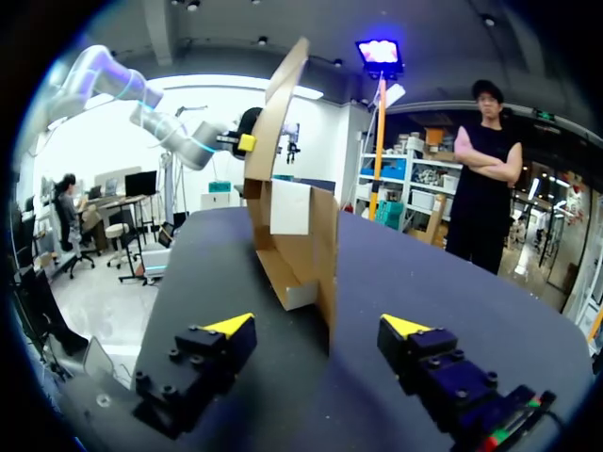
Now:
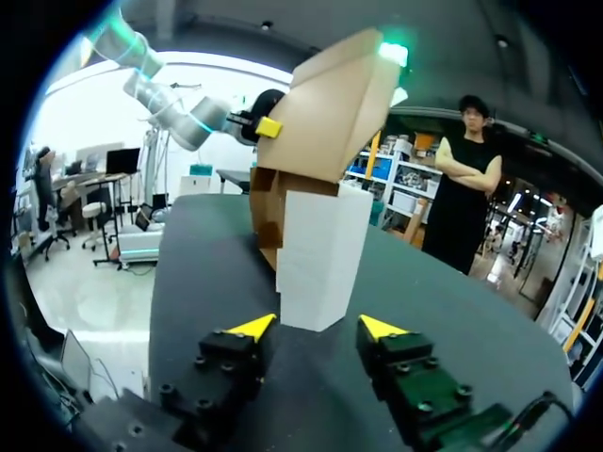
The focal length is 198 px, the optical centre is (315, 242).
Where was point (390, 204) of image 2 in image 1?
[410, 204]
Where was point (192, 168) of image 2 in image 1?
[211, 185]
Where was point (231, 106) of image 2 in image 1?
[227, 127]
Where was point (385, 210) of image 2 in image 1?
[405, 210]
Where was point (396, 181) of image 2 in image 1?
[412, 180]
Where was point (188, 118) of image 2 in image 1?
[191, 141]
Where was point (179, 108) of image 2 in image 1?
[182, 133]
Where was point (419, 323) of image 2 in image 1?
[402, 313]
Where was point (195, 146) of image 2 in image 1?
[200, 166]
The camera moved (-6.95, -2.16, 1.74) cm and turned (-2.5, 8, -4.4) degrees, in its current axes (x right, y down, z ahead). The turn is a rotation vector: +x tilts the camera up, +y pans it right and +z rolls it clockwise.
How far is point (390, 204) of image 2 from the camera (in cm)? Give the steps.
Match in image 1: (410, 204)
Lens distortion: too large to triangulate
Estimated depth ~ 288.5 cm
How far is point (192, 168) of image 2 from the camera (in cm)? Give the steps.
Match in image 1: (211, 185)
Lens distortion: too large to triangulate
Estimated depth ~ 222.8 cm
